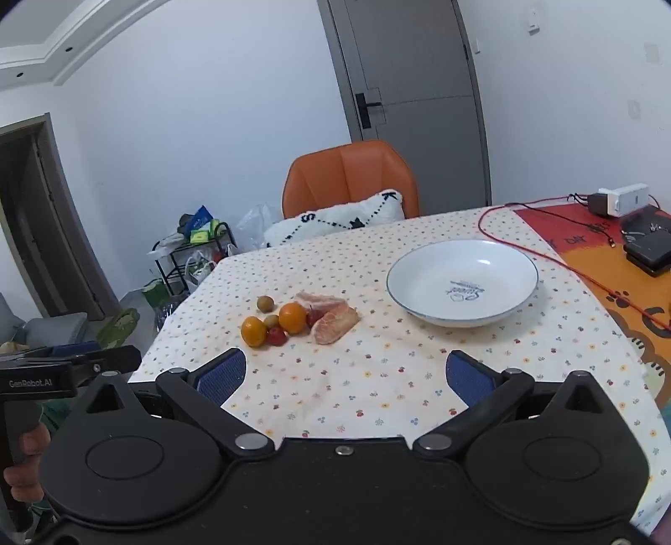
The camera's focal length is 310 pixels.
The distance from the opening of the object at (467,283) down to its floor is 32 mm.
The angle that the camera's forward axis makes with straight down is 64°.
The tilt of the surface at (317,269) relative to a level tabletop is 0°.
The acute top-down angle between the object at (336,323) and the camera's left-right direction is 41°.
